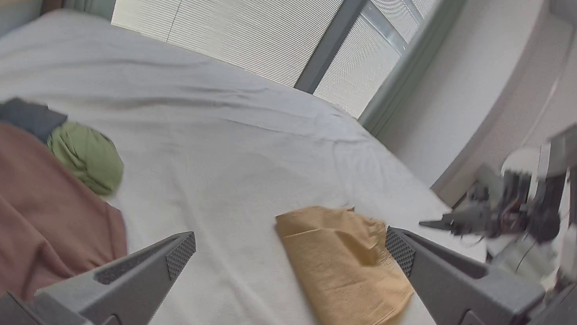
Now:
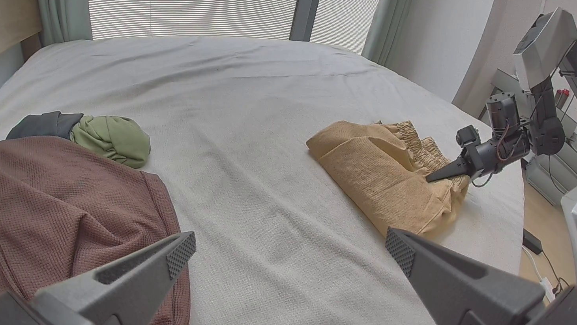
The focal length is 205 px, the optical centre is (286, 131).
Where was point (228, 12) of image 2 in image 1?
[246, 42]
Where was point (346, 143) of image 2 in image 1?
[314, 232]
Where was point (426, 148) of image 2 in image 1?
hidden
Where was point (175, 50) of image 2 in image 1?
[182, 67]
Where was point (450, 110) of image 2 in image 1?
[427, 198]
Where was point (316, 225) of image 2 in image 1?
[260, 307]
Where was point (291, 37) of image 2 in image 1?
[297, 85]
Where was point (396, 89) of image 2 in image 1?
[381, 167]
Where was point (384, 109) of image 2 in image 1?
[363, 189]
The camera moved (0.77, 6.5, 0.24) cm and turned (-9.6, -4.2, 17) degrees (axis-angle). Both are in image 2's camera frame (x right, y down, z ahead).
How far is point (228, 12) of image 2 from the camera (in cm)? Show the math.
In image 1: (246, 42)
Lens distortion: too large to triangulate
Depth by eye ≈ 113.9 cm
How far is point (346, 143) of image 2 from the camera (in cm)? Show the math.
In image 1: (314, 232)
Lens distortion: too large to triangulate
Depth by eye ≈ 31.7 cm
